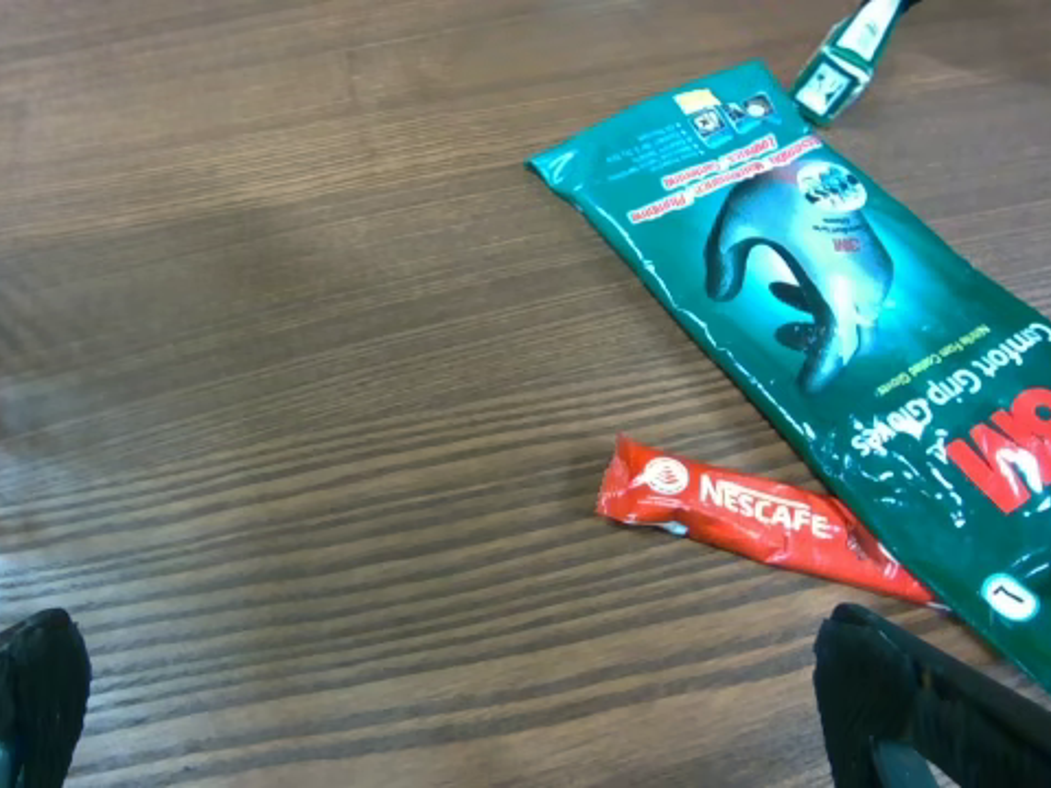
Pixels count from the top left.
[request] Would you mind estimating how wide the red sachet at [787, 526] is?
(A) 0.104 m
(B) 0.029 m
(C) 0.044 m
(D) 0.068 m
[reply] B
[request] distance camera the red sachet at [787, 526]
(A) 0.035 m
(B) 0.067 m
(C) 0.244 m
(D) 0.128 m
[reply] C
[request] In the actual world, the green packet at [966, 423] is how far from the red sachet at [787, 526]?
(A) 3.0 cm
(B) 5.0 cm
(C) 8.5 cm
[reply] C
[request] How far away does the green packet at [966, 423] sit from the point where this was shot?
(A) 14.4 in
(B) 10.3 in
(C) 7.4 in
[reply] B
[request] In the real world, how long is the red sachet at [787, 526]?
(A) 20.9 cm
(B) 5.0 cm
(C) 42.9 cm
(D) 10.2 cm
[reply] D
